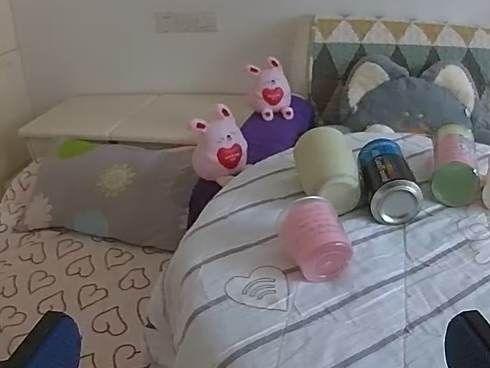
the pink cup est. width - 0.061 m.
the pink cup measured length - 0.087 m.
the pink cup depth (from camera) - 0.434 m.
